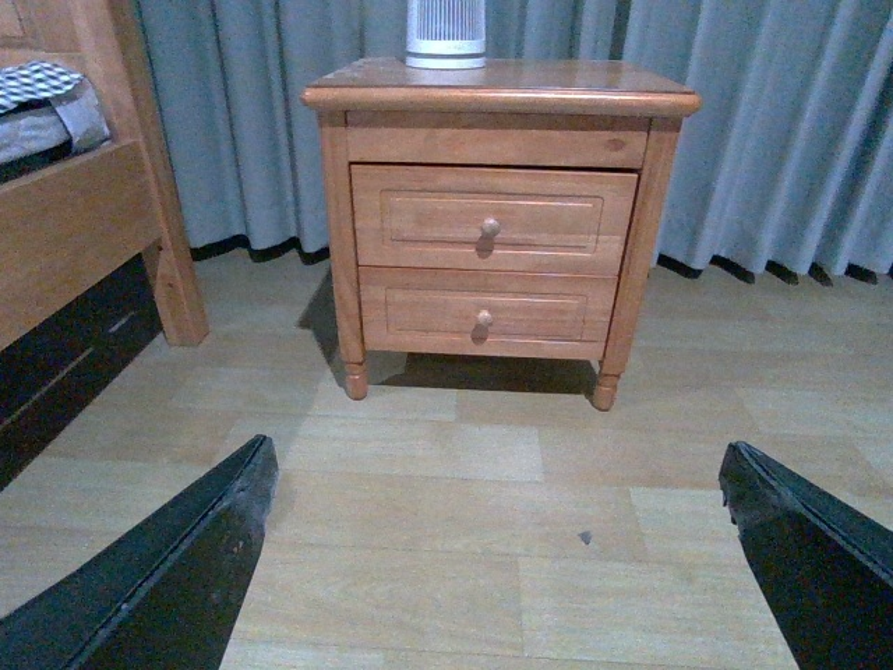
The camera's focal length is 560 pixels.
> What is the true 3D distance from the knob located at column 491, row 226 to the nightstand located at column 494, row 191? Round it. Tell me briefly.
Straight line: 4 centimetres.
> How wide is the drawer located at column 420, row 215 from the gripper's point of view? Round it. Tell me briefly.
It's about 13 centimetres across.
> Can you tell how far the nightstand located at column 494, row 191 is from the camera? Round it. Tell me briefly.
Approximately 71 centimetres.
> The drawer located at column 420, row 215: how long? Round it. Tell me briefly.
I'd put the drawer located at column 420, row 215 at 36 centimetres.
